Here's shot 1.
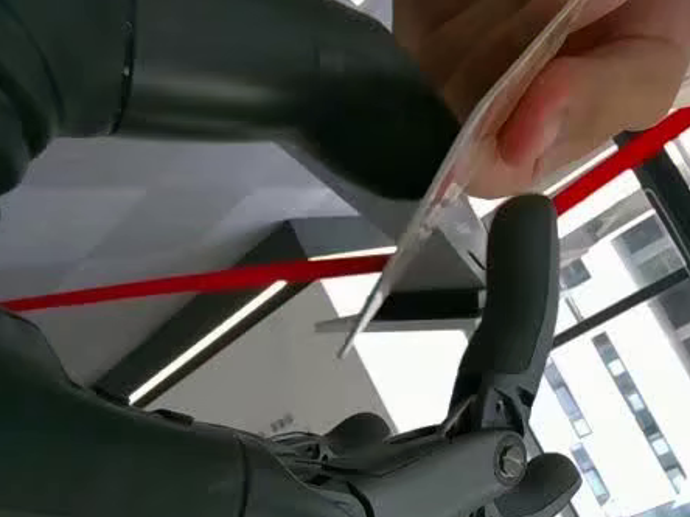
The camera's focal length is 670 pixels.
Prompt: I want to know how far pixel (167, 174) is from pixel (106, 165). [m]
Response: Just about 0.24 metres.

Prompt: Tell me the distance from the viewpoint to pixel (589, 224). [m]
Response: Looks like 3.56 metres.

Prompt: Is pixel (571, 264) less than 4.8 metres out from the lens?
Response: yes

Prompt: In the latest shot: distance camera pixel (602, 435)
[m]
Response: Depth: 3.56 metres.

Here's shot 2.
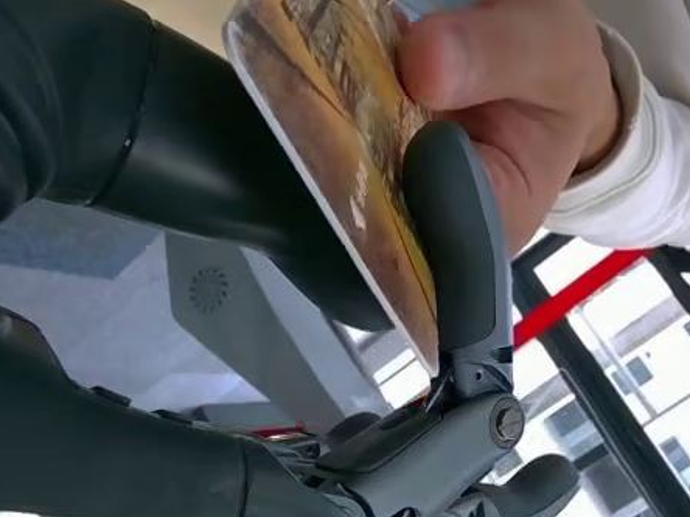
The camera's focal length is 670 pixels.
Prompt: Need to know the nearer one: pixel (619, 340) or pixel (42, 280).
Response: Pixel (42, 280) is the nearer one.

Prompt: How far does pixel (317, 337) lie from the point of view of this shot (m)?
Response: Around 1.33 metres.

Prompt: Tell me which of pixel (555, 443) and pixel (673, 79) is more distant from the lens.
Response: The more distant is pixel (555, 443).

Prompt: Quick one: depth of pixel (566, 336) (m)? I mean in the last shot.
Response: Roughly 3.16 metres from the viewpoint.

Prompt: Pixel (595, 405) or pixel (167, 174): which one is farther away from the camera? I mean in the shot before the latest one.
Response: Pixel (595, 405) lies farther out.

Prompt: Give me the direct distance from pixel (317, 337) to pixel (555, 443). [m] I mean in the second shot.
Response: Best guess: 2.50 metres.

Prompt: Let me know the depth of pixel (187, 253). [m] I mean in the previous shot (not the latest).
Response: Roughly 3.29 metres from the viewpoint.

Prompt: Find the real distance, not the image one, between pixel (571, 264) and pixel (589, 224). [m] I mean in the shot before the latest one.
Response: Best guess: 0.25 metres.

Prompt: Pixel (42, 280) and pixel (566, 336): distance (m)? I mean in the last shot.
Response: Somewhere around 2.26 metres.

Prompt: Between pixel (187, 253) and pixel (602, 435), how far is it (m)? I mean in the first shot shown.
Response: Roughly 2.41 metres.

